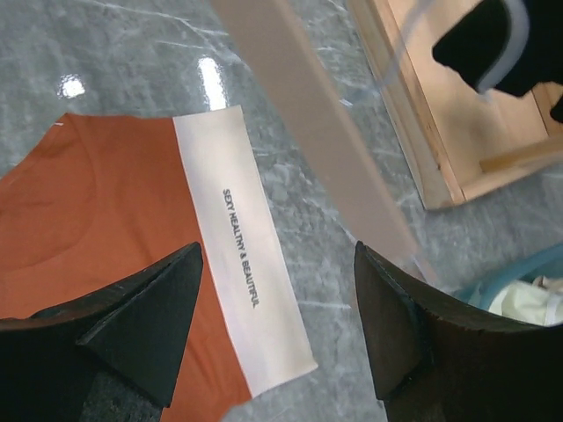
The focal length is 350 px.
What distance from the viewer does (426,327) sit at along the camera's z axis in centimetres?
7.3

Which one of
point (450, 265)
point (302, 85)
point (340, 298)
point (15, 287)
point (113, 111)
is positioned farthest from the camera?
point (450, 265)

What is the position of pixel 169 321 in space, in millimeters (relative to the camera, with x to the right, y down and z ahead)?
(-38, 36, 110)

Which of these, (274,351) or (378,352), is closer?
(378,352)

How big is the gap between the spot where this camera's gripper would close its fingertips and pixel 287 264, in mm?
230

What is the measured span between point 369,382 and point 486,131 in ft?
1.131

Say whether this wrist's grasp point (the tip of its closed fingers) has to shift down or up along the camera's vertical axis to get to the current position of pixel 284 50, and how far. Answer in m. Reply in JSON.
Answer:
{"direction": "up", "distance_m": 0.086}

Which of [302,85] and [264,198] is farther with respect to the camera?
[264,198]

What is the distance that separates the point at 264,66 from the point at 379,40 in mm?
288

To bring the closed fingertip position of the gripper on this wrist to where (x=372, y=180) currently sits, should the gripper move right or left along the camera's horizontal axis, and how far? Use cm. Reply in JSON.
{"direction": "right", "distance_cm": 4.6}

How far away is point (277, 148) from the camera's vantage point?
0.384 m

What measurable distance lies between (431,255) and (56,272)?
40.1cm

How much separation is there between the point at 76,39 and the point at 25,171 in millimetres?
143

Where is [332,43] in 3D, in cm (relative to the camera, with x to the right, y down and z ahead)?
(5.4, -19.8, 41.2)

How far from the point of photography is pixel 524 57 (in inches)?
11.43

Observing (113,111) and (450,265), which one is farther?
(450,265)

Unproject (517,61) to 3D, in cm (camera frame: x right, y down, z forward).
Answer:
(19.8, -12.8, 29.6)

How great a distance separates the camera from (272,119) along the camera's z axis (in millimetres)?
386

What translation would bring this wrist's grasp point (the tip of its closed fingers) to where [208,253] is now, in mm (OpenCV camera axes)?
(-76, 27, 204)

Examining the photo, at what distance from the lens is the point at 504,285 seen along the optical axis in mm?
333

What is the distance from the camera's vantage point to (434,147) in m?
0.371

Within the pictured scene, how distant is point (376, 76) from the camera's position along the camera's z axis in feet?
1.365

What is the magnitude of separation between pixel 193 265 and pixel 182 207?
22.7 centimetres

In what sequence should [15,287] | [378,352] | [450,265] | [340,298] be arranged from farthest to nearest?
[450,265] → [340,298] → [15,287] → [378,352]

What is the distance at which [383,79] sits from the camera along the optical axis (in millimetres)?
404

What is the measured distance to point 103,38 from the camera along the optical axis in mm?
352

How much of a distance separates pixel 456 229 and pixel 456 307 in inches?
15.23
